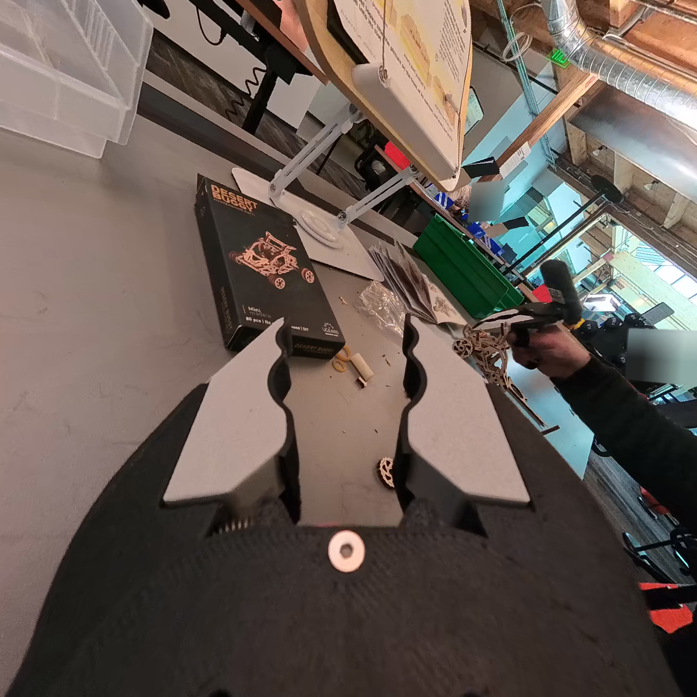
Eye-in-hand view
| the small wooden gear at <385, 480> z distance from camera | 20 cm. |
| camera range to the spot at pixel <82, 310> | 15 cm. |
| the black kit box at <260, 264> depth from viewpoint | 23 cm. |
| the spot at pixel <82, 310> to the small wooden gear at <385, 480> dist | 20 cm. |
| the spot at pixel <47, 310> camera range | 14 cm. |
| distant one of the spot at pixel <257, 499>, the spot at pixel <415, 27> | The spot at pixel <415, 27>. |
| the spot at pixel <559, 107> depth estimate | 374 cm. |
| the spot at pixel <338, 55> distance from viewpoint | 23 cm. |
